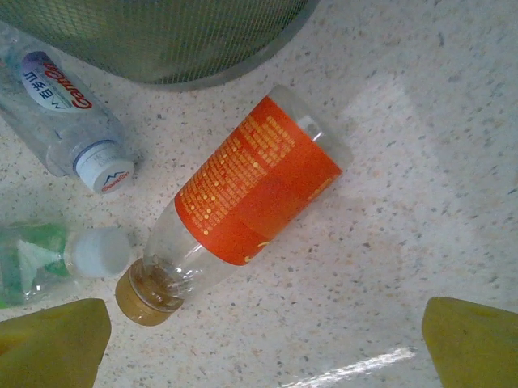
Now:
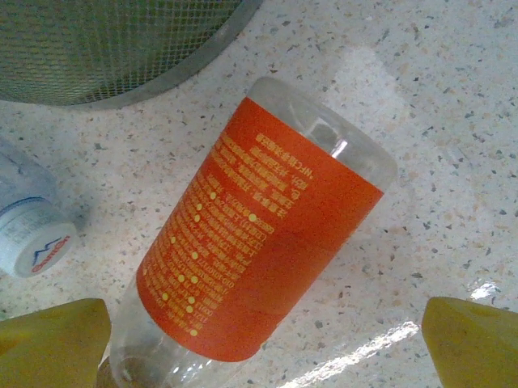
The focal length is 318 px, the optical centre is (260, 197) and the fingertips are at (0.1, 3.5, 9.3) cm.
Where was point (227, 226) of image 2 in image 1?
[239, 168]
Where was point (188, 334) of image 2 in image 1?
[202, 233]
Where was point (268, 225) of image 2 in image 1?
[263, 170]
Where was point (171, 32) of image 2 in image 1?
[228, 48]
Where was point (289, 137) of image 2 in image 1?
[285, 121]
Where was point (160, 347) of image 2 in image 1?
[177, 253]
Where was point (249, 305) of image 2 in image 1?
[243, 220]
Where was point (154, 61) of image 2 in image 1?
[212, 63]
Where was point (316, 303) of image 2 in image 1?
[292, 253]
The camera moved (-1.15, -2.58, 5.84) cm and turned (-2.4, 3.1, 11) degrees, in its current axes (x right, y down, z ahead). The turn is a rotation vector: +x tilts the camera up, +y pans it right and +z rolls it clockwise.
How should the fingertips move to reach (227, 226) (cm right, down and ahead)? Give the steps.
In image 1: (239, 168)
Lens distortion: small
Corrected for the turn = (239, 168) rotated by (2.4, -3.1, -11) degrees = (215, 161)
Parallax in y = 161 - 226 = -65 px
Pixels from centre = 161 - 197 = -36 px
Depth = (focal length · move down - pixels from centre · move ahead) / parallax = (318 · (-2.58) - (-36) · 5.84) / (-65) = (-820.44 - (-210.24)) / (-65) = -610.2 / (-65) = 9.4 cm
Right of the camera = (x - centre x) · depth / focal length = (227 - 260) · 9.4 / 318 = -1.0 cm
Down from the camera = (y - centre y) · depth / focal length = (226 - 197) · 9.4 / 318 = 0.9 cm
From the fingertips = (right, down, depth) - fingertips = (-1.0, 0.9, 9.4) - (0.1, 3.5, 9.3) = (-1.1, -2.6, 0.1) cm
Between the fingers? no
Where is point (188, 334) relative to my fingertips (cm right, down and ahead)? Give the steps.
In image 1: (202, 233)
Lens distortion: small
Corrected for the turn = (202, 233) rotated by (2.4, -3.1, -11) degrees = (191, 232)
Parallax in y = 232 - 334 = -102 px
Pixels from centre = 232 - 197 = 35 px
Depth = (focal length · move down - pixels from centre · move ahead) / parallax = (318 · (-2.58) - 35 · 5.84) / (-102) = (-820.44 - 204.4) / (-102) = -1024.84 / (-102) = 10.0 cm
Right of the camera = (x - centre x) · depth / focal length = (188 - 260) · 10.0 / 318 = -2.3 cm
Down from the camera = (y - centre y) · depth / focal length = (334 - 197) · 10.0 / 318 = 4.3 cm
From the fingertips = (right, down, depth) - fingertips = (-2.3, 4.3, 10.0) - (0.1, 3.5, 9.3) = (-2.4, 0.8, 0.7) cm
Between the fingers? maybe
